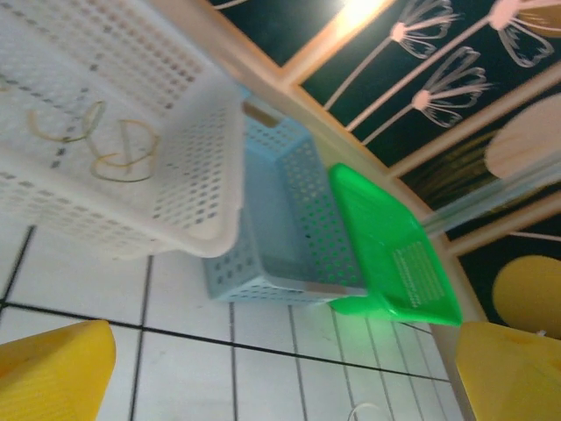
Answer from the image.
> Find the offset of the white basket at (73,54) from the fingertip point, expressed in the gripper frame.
Left 221 mm; up 60 mm; forward 329 mm.
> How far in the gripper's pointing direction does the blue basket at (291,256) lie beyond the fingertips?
Around 355 mm.
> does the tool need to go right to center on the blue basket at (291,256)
Yes.
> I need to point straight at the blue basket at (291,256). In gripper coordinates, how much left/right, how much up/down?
Right 15 mm; down 209 mm.
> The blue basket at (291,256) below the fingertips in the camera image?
No.
